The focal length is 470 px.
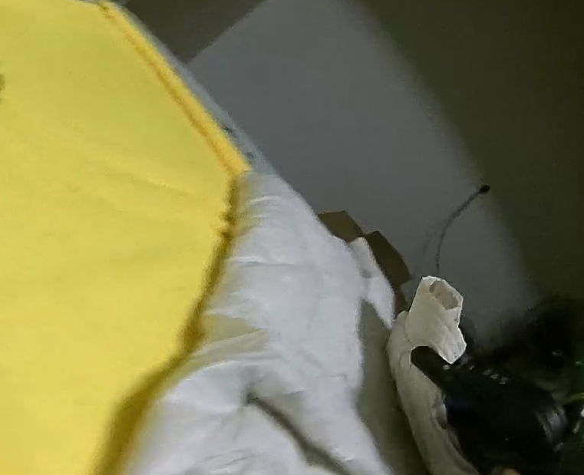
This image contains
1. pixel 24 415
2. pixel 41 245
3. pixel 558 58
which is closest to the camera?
pixel 24 415

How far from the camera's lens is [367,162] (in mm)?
1901

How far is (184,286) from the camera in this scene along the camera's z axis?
0.981 ft

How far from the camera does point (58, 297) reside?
19.9 cm

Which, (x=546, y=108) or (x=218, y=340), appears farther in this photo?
(x=546, y=108)

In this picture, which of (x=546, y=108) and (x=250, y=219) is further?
(x=546, y=108)

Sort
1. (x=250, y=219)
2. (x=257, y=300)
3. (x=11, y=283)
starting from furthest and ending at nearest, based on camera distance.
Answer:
(x=250, y=219) → (x=257, y=300) → (x=11, y=283)

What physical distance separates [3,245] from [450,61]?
187.3 centimetres

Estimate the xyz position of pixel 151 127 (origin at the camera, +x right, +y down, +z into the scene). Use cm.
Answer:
(-12.2, -10.3, 40.9)

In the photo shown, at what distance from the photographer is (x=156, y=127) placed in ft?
1.378

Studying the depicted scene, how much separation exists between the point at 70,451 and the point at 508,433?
271mm

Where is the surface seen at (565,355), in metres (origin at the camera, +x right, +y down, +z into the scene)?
(1.215, 0.426, 1.775)

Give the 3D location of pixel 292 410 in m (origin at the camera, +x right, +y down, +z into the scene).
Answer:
(0.002, 0.097, 0.255)

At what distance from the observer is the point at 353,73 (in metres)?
1.776

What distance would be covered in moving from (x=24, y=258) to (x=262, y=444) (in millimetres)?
145

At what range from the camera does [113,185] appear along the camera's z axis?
0.299m

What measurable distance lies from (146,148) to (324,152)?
1.567 metres

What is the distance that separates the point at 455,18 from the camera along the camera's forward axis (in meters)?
1.666

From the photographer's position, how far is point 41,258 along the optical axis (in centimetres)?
20.3

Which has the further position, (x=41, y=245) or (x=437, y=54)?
(x=437, y=54)

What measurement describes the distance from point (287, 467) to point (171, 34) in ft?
3.879

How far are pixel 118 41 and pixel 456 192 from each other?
168.4 centimetres

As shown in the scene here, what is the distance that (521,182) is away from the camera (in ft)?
6.179
